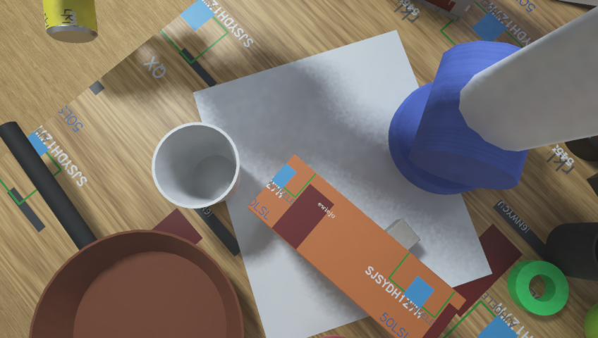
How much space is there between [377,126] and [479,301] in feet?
0.83

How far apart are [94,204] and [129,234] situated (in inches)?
3.44

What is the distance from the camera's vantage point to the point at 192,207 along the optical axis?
0.41m

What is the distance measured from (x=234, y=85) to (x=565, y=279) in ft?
1.57

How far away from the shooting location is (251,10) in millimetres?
550

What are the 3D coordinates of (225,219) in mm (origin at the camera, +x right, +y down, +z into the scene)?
(-94, 64, 505)

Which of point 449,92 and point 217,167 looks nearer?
point 449,92

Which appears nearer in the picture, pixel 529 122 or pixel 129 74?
pixel 529 122

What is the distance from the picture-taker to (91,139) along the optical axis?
0.52 m

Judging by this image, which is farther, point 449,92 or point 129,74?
point 129,74

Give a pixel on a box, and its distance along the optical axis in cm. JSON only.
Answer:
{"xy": [356, 253], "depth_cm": 34.0}

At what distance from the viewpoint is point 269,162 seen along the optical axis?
51.6 centimetres

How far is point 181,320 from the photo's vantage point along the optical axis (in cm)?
48.2

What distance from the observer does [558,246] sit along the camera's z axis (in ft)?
1.56

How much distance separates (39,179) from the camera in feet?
1.48

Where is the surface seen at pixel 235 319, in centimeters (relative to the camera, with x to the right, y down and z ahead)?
(-7.4, 17.4, 45.6)

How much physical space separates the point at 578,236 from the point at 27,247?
2.173 feet

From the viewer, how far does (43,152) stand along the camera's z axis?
0.52m
